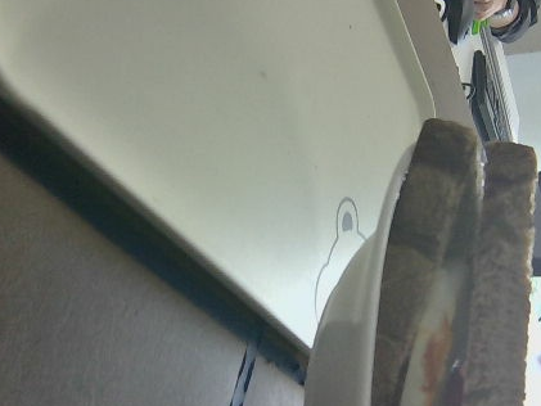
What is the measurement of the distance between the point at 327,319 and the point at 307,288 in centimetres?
16.9

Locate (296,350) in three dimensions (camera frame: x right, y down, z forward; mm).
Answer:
(14, 79, 326)

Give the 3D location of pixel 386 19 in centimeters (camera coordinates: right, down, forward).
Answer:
(8.8, -13.9, 44.6)

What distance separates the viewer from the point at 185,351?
0.248 metres

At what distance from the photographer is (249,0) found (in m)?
0.288

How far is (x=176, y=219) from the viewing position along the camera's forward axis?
24.1 cm

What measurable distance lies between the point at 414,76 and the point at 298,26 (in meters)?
0.198

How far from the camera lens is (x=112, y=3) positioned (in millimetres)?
212

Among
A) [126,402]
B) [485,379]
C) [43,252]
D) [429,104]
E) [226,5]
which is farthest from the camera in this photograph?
[429,104]

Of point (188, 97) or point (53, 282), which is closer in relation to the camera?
point (53, 282)

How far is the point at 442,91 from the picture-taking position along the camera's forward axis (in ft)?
1.951

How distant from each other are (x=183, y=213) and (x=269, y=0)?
129 millimetres

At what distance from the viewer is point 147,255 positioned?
0.229 metres

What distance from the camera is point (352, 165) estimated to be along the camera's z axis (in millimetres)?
392

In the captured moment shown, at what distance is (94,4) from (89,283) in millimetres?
94

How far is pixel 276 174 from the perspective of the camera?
12.17 inches

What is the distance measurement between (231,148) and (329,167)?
102 mm

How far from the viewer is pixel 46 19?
189 mm

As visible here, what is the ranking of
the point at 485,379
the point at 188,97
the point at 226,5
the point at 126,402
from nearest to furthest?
the point at 485,379 → the point at 126,402 → the point at 188,97 → the point at 226,5

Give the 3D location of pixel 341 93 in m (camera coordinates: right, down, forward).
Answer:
(0.045, -0.070, 0.377)

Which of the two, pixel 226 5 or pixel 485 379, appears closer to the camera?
pixel 485 379

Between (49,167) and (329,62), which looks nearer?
(49,167)
